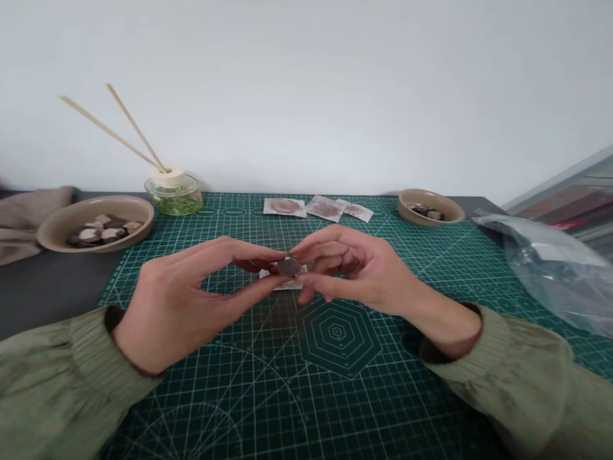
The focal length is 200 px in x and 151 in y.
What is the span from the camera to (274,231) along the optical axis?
307mm

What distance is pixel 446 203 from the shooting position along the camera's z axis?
0.40 meters

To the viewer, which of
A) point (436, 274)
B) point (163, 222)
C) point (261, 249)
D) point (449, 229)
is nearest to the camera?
point (261, 249)

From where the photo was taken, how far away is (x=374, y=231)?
14.07 inches

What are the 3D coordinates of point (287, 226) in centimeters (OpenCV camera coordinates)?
(-3.2, -0.8, 32.2)

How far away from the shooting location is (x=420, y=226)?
1.285 ft

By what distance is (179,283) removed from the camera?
0.11m

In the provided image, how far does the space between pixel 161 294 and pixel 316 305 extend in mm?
174

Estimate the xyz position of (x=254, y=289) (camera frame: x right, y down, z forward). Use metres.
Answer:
(-0.042, 0.063, 0.155)

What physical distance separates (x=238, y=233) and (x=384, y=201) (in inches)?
12.19

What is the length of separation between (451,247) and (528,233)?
0.13 metres

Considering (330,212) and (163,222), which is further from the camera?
(330,212)

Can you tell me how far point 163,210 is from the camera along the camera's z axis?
27.8cm

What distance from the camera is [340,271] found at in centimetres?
22.7

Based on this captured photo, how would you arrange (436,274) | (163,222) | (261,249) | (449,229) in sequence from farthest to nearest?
1. (449,229)
2. (436,274)
3. (163,222)
4. (261,249)

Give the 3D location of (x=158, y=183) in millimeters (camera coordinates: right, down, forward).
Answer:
(-202, -85, 250)

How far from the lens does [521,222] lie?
1.359 ft

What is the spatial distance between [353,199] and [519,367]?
339 millimetres

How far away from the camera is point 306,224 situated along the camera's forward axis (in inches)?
13.10

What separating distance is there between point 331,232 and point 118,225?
279mm

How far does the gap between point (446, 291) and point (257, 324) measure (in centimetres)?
25.6
